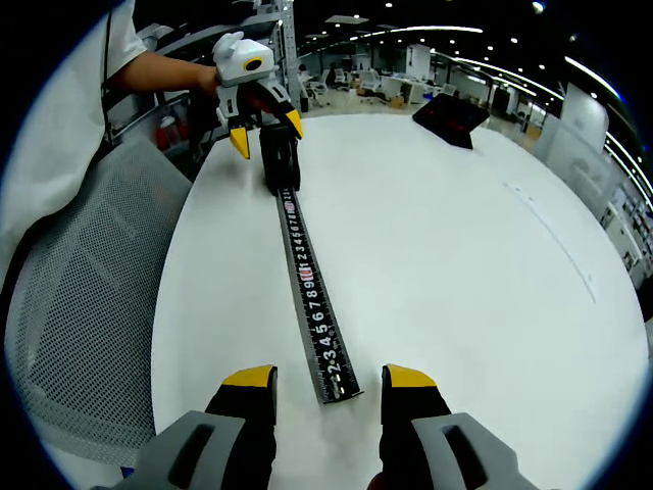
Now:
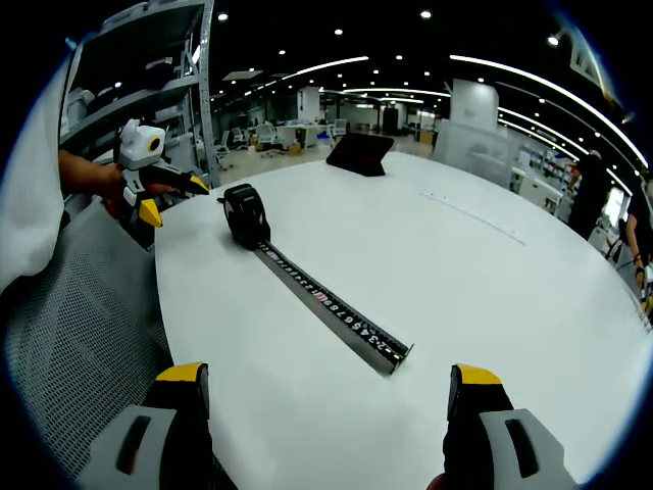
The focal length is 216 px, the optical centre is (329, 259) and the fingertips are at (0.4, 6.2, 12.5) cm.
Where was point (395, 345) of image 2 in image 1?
[348, 376]
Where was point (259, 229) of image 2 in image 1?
[289, 173]
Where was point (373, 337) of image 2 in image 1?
[332, 352]
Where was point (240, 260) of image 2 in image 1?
[260, 206]
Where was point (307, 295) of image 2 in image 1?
[293, 268]
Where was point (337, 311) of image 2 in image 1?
[311, 300]
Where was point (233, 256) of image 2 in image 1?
[256, 200]
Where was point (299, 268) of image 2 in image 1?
[306, 230]
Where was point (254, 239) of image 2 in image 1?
[281, 184]
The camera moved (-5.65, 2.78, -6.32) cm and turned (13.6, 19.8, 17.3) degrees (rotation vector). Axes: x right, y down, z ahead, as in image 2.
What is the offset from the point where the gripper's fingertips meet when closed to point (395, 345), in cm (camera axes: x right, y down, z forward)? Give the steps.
Same point in image 1: (348, 376)
Lens distortion: noticeable, but triangulation still works here
With the camera's turn undone = (348, 376) rotated by (-13.6, -19.8, -17.3) degrees = (319, 452)
Parallax in y = 452 − 345 = 107 px
Pixels from centre = 452 − 259 = 193 px
Depth = (focal length × move down − pixels from centre × move ahead) / parallax = (216 × 2.78 − 193 × (-6.32)) / 107 = (600.48 − (-1219.76)) / 107 = 1820.24 / 107 = 17.0 cm
Right of the camera ≈ 5.7 cm
Down from the camera ≈ 7.4 cm
From the fingertips = (right, down, depth) − fingertips = (5.7, 7.4, 17.0) − (0.4, 6.2, 12.5) = (5.3, 1.2, 4.5) cm
If I closed now, would that point be between the fingertips? no
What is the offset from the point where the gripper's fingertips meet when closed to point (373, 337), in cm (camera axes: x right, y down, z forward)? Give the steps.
Same point in image 1: (332, 352)
Lens distortion: small
With the camera's turn undone = (332, 352) rotated by (-13.6, -19.8, -17.3) degrees = (293, 432)
Parallax in y = 432 − 337 = 95 px
Pixels from centre = 432 − 259 = 173 px
Depth = (focal length × move down − pixels from centre × move ahead) / parallax = (216 × 2.78 − 173 × (-6.32)) / 95 = (600.48 − (-1093.36)) / 95 = 1693.84 / 95 = 17.8 cm
Right of the camera ≈ 3.9 cm
Down from the camera ≈ 6.8 cm
From the fingertips = (right, down, depth) − fingertips = (3.9, 6.8, 17.8) − (0.4, 6.2, 12.5) = (3.5, 0.6, 5.3) cm
If I closed now, would that point be between the fingertips? no
